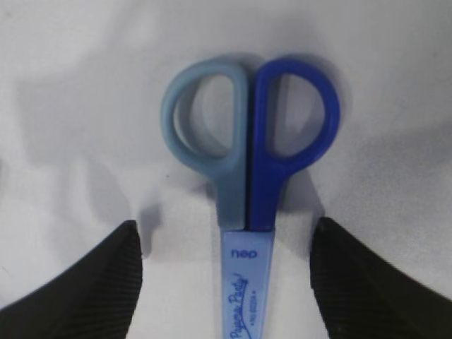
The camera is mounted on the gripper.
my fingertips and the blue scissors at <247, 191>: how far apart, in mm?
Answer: approx. 18 mm
